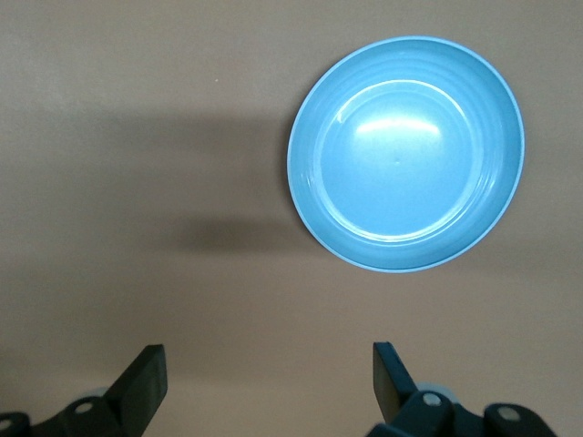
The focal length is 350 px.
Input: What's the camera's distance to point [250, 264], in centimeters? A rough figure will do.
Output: 35 centimeters
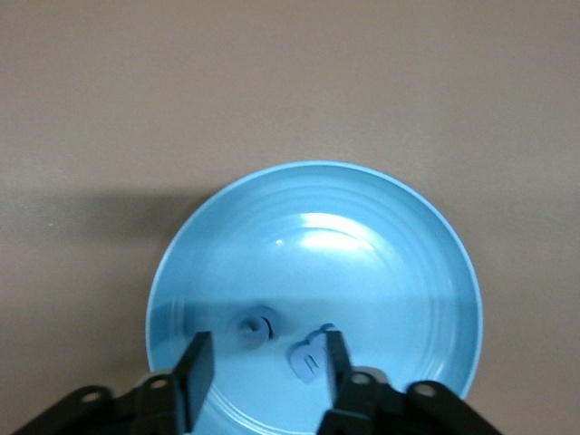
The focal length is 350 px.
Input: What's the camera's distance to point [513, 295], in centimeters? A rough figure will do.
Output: 23 centimeters
